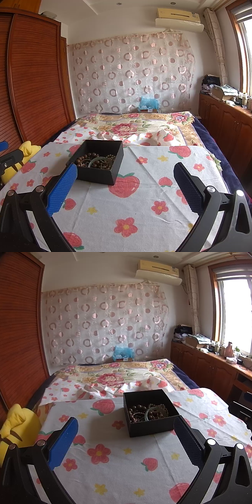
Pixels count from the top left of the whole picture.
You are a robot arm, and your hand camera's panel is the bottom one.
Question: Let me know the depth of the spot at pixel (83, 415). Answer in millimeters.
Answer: I'd say 349mm.

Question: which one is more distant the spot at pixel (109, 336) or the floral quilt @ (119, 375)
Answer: Looks like the spot at pixel (109, 336).

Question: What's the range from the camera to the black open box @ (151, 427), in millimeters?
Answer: Its depth is about 265mm.

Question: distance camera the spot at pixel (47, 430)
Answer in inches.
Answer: That's 10.7in.

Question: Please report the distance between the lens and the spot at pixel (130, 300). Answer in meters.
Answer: 1.783m or so.

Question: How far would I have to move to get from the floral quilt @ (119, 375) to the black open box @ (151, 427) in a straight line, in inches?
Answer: ~39.7in

